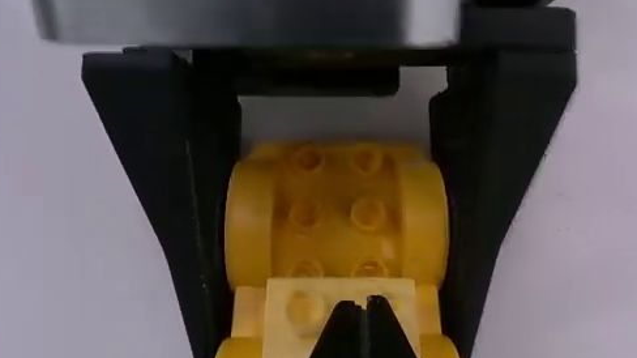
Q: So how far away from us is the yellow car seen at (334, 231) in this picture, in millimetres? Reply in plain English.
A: Roughly 125 millimetres from the viewpoint.
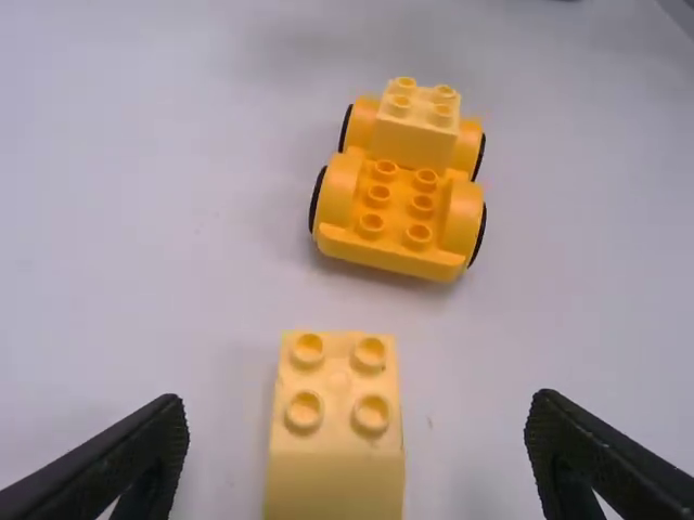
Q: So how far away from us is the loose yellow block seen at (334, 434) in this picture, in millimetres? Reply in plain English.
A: Roughly 101 millimetres from the viewpoint.
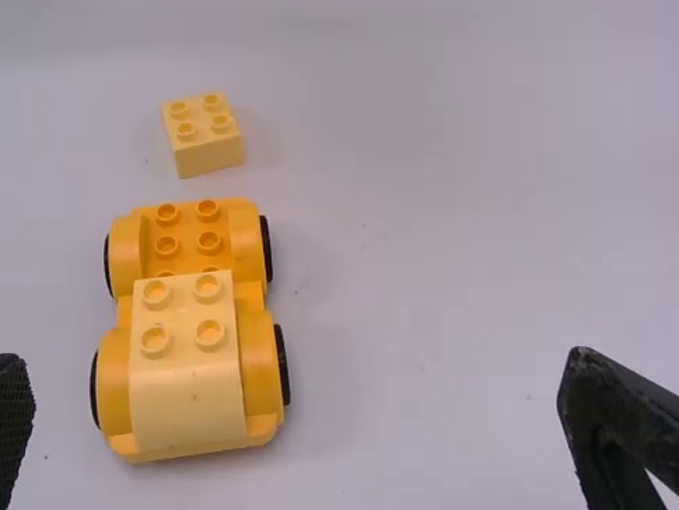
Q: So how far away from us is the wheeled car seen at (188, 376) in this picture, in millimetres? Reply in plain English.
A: Roughly 159 millimetres from the viewpoint.
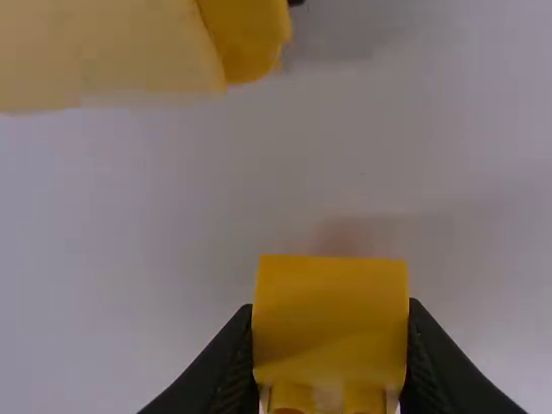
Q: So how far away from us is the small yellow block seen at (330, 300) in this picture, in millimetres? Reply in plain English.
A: Roughly 80 millimetres from the viewpoint.
